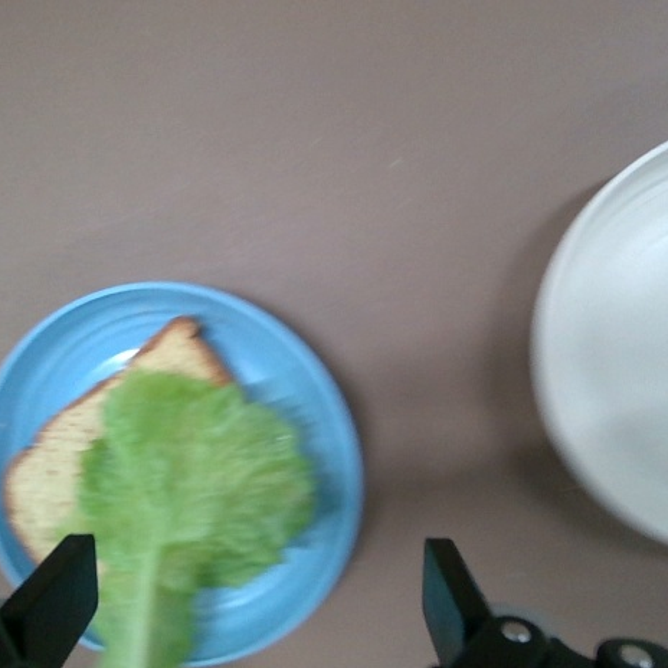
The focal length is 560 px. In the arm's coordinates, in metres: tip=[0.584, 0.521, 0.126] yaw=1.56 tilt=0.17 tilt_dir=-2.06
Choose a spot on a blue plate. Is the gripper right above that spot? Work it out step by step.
Blue plate: at (89, 337)
Spot straight below the gripper: (310, 465)
Error right in the image: about -0.115 m
Error up in the image: about 0.061 m
Image right, in the arm's axes = (cos(yaw), sin(yaw)) = (cos(1.56), sin(1.56)) = (0.011, 1.000)
Image up, in the arm's axes = (-sin(yaw), cos(yaw)) = (-1.000, 0.011)
Move = error right * image right + error up * image up = -0.115 * (0.011, 1.000) + 0.061 * (-1.000, 0.011) = (-0.062, -0.114) m
New position = tip + move = (0.584, 0.521) + (-0.062, -0.114) = (0.522, 0.407) m
Length of the move = sqrt((-0.062)^2 + (-0.114)^2) = 0.130 m
Lined up (within 0.02 m)? 0.130 >= 0.02, so no
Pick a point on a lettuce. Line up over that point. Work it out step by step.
Lettuce: at (195, 485)
Spot straight below the gripper: (310, 465)
Error right in the image: about -0.051 m
Error up in the image: about -0.007 m
Image right, in the arm's axes = (cos(yaw), sin(yaw)) = (cos(1.56), sin(1.56)) = (0.011, 1.000)
Image up, in the arm's axes = (-sin(yaw), cos(yaw)) = (-1.000, 0.011)
Move = error right * image right + error up * image up = -0.051 * (0.011, 1.000) + (-0.007) * (-1.000, 0.011) = (0.006, -0.051) m
New position = tip + move = (0.584, 0.521) + (0.006, -0.051) = (0.590, 0.470) m
Length of the move = sqrt(0.006^2 + (-0.051)^2) = 0.051 m
Lined up already (within 0.02 m)? 0.051 >= 0.02, so no
